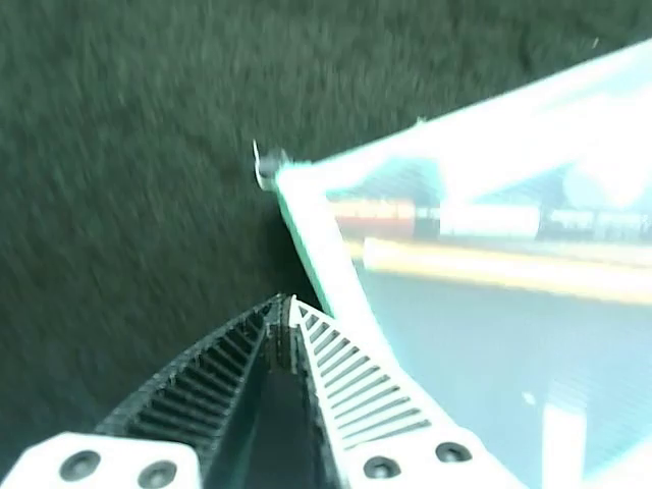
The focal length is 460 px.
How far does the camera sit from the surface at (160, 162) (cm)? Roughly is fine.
17
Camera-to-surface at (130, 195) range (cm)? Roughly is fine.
16
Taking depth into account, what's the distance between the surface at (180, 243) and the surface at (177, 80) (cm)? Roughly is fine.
6
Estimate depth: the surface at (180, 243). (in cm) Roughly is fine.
16
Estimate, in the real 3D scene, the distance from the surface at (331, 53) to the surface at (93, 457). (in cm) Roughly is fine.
16
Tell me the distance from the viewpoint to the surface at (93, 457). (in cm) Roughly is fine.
7
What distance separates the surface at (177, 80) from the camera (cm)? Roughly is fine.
17
